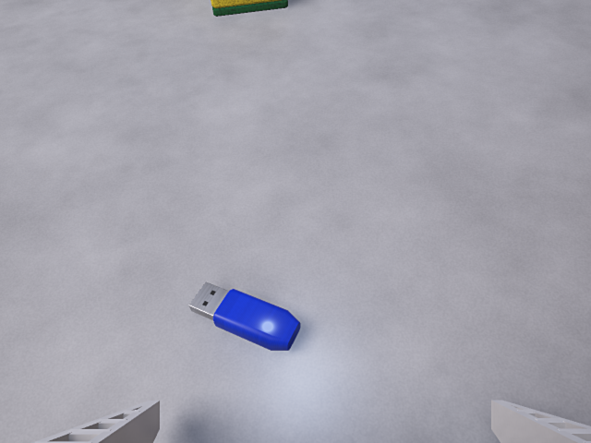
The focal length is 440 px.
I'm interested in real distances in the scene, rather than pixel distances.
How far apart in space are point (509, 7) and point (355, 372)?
311 millimetres

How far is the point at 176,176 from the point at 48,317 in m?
0.089

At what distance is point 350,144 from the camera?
237 mm

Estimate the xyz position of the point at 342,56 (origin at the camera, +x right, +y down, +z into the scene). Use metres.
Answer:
(0.032, -0.112, 0.299)

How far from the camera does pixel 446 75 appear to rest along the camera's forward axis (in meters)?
0.276

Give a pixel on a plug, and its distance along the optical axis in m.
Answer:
(247, 317), 0.162 m

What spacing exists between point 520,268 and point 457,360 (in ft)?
0.168

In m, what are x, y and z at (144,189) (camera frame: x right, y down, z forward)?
(-0.077, -0.016, 0.224)

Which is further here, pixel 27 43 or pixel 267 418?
pixel 27 43

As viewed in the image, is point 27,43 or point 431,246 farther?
point 27,43

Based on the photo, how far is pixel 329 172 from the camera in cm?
22.4

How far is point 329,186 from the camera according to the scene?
21.6 centimetres

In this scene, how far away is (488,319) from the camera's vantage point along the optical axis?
164 millimetres

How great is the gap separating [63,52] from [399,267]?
0.300 m

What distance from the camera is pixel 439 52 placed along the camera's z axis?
295mm

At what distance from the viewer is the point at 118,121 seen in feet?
0.871

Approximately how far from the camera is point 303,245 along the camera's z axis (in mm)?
193

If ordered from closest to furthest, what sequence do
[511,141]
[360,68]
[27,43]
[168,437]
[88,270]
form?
[168,437] → [88,270] → [511,141] → [360,68] → [27,43]
